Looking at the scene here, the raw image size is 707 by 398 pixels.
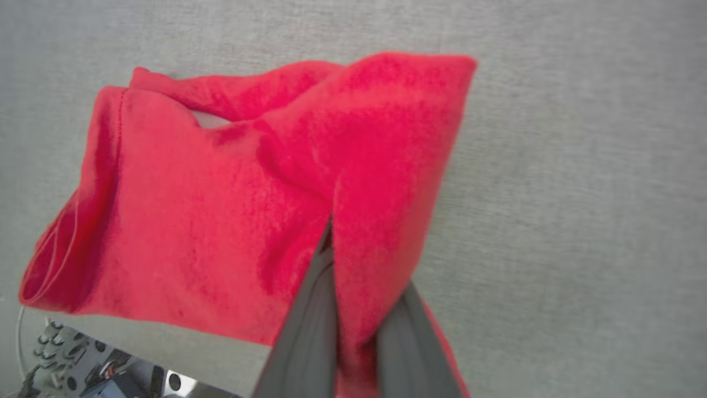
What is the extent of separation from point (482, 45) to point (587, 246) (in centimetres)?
12.6

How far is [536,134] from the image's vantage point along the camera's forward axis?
14.7cm

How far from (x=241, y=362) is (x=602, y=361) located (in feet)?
0.725

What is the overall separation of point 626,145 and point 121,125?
311 mm

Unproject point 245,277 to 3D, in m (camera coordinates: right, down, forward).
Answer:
(-0.064, 0.048, 0.160)

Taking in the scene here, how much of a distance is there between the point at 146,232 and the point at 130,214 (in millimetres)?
20

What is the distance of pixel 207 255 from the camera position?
16.8 centimetres

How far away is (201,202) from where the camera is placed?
0.556 feet

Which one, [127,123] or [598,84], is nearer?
[598,84]

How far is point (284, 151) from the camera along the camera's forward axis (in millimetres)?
156

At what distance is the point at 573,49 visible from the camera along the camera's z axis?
0.147m

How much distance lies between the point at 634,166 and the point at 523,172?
59 millimetres

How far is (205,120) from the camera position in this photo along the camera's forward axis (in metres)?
0.177

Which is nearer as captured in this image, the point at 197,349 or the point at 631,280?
the point at 631,280

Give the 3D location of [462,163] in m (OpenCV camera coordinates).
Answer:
(0.061, -0.019, 0.152)

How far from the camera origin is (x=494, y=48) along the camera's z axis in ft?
0.500

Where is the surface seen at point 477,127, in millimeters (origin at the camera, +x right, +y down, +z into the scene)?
(70, -39, 151)

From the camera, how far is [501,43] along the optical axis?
0.152m

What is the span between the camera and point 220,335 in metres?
0.184

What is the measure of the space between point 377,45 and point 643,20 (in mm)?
154

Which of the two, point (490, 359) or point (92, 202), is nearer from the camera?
point (490, 359)
